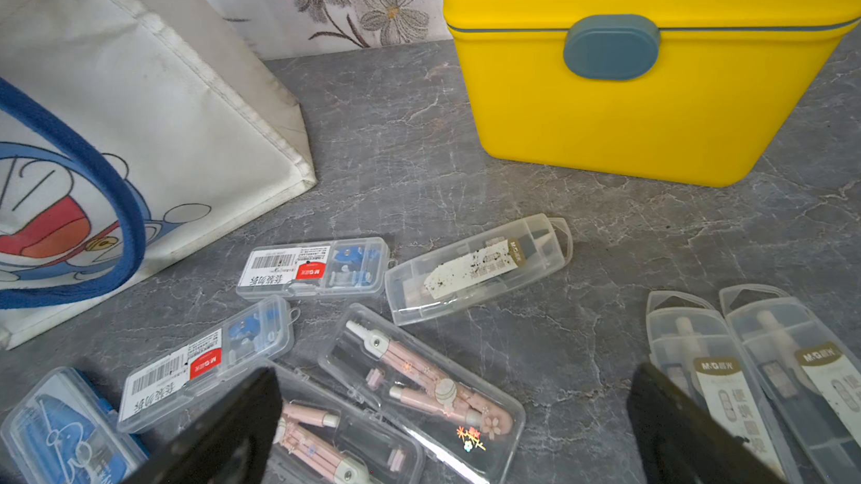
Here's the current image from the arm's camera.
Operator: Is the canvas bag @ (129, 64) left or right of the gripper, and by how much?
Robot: Approximately 8.3 inches left.
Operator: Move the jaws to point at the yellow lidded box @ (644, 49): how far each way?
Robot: Roughly 3.9 inches right and 2.7 inches up.
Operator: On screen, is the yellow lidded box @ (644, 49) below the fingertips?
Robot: No.
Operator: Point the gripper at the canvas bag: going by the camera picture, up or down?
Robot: That's a move up.
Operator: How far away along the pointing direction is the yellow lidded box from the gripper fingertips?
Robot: The yellow lidded box is 5.1 inches ahead.
